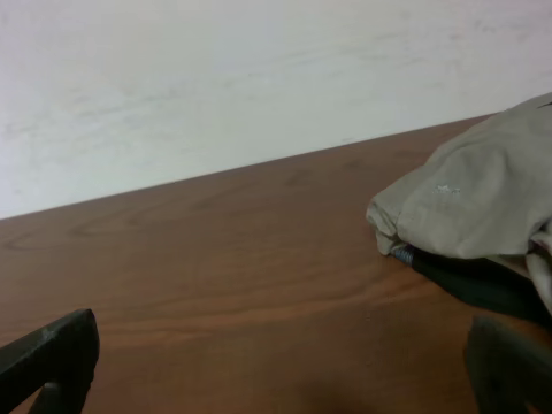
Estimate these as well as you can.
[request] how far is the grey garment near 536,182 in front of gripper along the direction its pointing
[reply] 12.6 centimeters.
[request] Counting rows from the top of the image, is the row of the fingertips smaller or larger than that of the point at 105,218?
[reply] Larger.
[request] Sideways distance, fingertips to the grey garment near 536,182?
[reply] 14.4 centimeters to the right.
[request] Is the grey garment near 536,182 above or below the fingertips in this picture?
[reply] Above.
